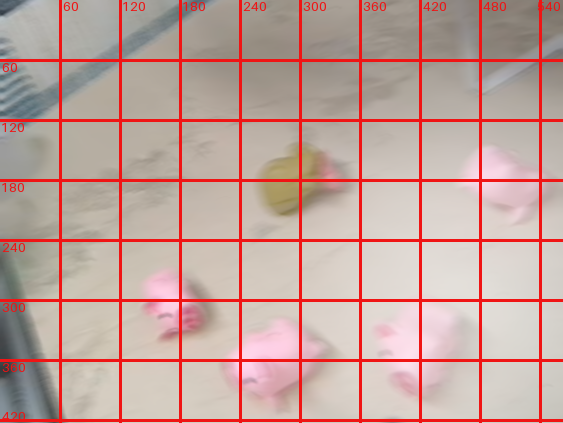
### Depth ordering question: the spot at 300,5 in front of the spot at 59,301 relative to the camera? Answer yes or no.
no

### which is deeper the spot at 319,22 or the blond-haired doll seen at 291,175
the spot at 319,22

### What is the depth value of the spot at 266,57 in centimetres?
57.6 cm

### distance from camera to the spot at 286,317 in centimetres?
35.7 cm

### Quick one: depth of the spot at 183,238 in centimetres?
42.7 cm

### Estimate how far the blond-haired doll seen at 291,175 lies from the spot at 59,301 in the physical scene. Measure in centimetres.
19.6 cm

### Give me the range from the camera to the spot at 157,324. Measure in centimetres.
37.8 cm

